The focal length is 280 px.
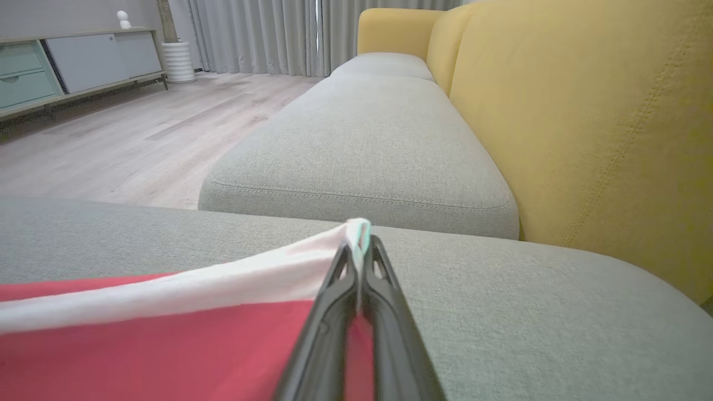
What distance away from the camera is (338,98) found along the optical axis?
79.8 centimetres

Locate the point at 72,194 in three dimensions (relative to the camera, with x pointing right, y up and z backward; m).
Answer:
(-1.123, 0.113, -1.038)

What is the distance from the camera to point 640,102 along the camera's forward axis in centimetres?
29.1

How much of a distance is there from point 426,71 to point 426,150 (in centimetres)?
126.9

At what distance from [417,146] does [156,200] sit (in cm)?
99.2

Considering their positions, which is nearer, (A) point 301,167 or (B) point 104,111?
(A) point 301,167

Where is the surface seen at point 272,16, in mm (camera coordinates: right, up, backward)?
(-946, 2318, -3028)

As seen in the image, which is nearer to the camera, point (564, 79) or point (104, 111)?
point (564, 79)

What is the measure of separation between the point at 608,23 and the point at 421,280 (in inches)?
16.54

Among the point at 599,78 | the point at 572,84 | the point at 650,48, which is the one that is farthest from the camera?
the point at 572,84

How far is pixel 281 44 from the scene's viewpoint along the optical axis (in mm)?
3174

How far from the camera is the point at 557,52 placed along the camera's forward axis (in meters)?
0.43

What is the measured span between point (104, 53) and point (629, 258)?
2958mm

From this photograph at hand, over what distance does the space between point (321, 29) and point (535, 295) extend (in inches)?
143.21

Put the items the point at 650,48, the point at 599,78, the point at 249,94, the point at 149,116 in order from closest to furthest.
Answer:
the point at 650,48 < the point at 599,78 < the point at 149,116 < the point at 249,94

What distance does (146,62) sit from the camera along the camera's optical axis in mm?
2255

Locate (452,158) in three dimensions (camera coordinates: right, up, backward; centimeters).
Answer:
(17.8, 12.0, -51.0)

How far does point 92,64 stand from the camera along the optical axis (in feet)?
5.93

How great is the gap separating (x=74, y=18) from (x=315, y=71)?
2.16 metres

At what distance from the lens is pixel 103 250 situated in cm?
24.0

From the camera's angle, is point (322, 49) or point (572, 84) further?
point (322, 49)

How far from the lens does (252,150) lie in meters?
0.50

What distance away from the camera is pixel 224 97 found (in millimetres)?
2329
